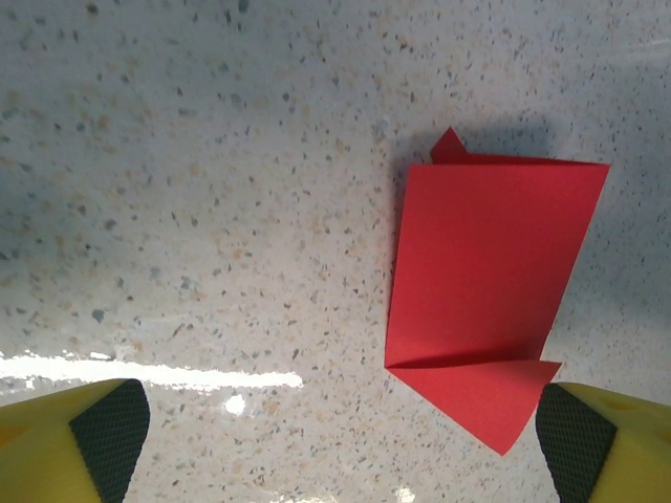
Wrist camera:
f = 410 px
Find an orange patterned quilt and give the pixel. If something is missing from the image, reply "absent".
absent
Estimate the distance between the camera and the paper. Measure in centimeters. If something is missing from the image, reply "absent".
18.9 cm or so.
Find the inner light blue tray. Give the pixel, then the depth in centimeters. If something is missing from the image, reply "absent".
absent
